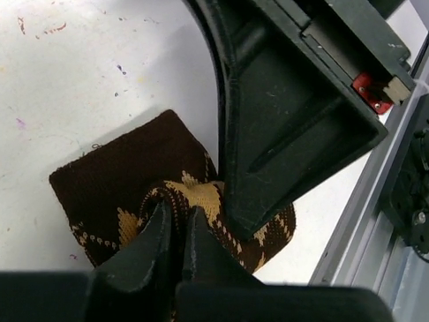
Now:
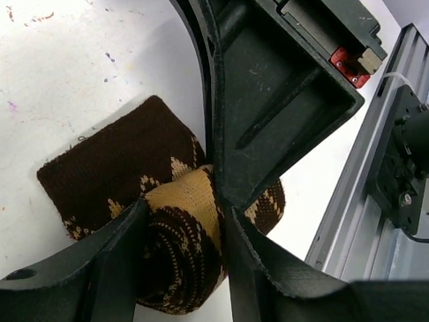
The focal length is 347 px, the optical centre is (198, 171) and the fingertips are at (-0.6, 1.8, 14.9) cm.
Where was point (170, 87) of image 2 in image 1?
[184, 100]
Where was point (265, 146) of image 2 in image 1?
[279, 169]
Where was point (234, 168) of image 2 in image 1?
[246, 191]
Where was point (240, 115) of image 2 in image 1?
[255, 137]
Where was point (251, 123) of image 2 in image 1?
[265, 147]
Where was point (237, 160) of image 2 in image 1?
[249, 183]
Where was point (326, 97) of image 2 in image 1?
[346, 125]
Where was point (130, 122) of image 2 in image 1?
[144, 133]
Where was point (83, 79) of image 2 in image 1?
[93, 94]
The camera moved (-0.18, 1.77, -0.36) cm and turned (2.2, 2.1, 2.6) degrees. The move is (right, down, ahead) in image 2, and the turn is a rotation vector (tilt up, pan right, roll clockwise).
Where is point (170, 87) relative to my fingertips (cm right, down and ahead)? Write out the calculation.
Match in image 1: (184, 100)
Lens distortion: small
With the camera's turn undone = (184, 100) rotated by (-2.2, -2.1, -2.6) degrees = (168, 115)
Parallax in y = 115 - 87 = 28 px
Pixels from centre = 115 - 171 = -56 px
Depth = (focal length * move down - pixels from centre * move ahead) / parallax = (347 * 1.77 - (-56) * (-0.36)) / 28 = (614.19 - 20.16) / 28 = 594.03 / 28 = 21.2 cm
Right of the camera = (x - centre x) * depth / focal length = (170 - 198) * 21.2 / 347 = -1.7 cm
Down from the camera = (y - centre y) * depth / focal length = (87 - 171) * 21.2 / 347 = -5.1 cm
Offset = (right, down, depth) - fingertips = (-1.7, -5.1, 21.2) - (-0.6, 1.8, 14.9) = (-1.1, -6.9, 6.3) cm
Would the fingertips close on that exact spot? no
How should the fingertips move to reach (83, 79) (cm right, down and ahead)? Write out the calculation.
Match in image 1: (93, 94)
Lens distortion: small
With the camera's turn undone = (93, 94) rotated by (-2.2, -2.1, -2.6) degrees = (77, 112)
Parallax in y = 112 - 79 = 33 px
Pixels from centre = 112 - 171 = -59 px
Depth = (focal length * move down - pixels from centre * move ahead) / parallax = (347 * 1.77 - (-59) * (-0.36)) / 33 = (614.19 - 21.24) / 33 = 592.95 / 33 = 18.0 cm
Right of the camera = (x - centre x) * depth / focal length = (83 - 198) * 18.0 / 347 = -6.0 cm
Down from the camera = (y - centre y) * depth / focal length = (79 - 171) * 18.0 / 347 = -4.8 cm
Offset = (right, down, depth) - fingertips = (-6.0, -4.8, 18.0) - (-0.6, 1.8, 14.9) = (-5.4, -6.6, 3.1) cm
Would the fingertips close on that exact spot? no
